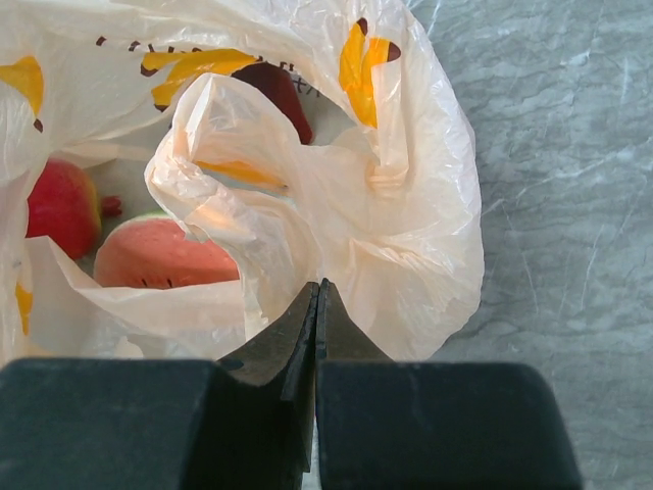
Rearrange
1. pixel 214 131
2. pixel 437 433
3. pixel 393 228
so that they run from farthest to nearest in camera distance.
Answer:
pixel 393 228, pixel 214 131, pixel 437 433

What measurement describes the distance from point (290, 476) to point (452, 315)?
0.355ft

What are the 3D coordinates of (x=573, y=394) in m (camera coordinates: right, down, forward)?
(0.131, 0.083, 0.217)

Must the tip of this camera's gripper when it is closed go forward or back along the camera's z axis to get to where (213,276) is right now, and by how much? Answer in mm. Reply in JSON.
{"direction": "forward", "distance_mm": 90}

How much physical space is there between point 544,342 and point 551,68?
16.6 centimetres

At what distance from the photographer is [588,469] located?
210mm

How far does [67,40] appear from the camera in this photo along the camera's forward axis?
172 mm

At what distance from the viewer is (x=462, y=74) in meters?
0.26

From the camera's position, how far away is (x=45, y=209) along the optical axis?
0.25 meters

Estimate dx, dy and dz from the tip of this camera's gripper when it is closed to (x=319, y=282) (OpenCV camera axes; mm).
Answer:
(-1, -3, 13)

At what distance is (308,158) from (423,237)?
0.06 metres

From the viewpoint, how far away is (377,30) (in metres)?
0.16

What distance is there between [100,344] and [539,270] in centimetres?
26.5

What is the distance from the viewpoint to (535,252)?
23.2 centimetres

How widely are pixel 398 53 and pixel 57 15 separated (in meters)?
0.15

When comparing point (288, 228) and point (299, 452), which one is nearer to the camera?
point (299, 452)

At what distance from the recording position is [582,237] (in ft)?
0.75

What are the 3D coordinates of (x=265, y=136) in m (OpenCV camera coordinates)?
(-0.027, -0.042, 0.156)

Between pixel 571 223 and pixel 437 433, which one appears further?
pixel 571 223

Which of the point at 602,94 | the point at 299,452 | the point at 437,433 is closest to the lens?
the point at 437,433

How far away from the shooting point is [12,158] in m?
0.19

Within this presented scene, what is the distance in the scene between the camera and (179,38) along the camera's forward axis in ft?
0.55

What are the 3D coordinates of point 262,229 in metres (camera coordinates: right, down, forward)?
(-0.025, -0.005, 0.140)

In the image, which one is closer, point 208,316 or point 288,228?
point 288,228

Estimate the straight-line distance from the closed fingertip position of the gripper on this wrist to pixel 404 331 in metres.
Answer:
0.05

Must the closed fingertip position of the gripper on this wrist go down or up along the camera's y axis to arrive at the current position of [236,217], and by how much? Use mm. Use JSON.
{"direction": "up", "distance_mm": 27}

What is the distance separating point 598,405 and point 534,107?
17.5 cm
